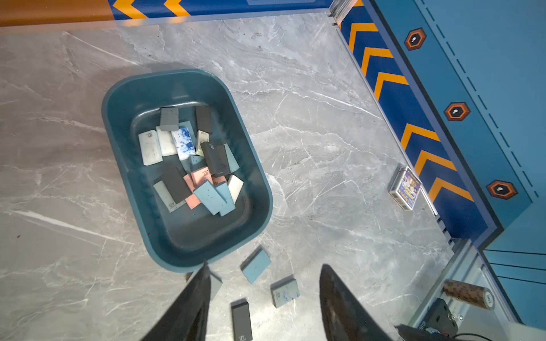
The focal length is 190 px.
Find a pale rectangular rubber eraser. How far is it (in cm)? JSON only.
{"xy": [163, 135], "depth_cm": 29.3}
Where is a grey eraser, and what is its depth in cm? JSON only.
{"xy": [285, 293], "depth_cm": 30.7}
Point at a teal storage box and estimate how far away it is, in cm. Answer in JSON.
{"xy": [186, 237], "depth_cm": 28.0}
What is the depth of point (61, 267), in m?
0.228
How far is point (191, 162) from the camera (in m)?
0.284
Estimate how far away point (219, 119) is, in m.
0.339
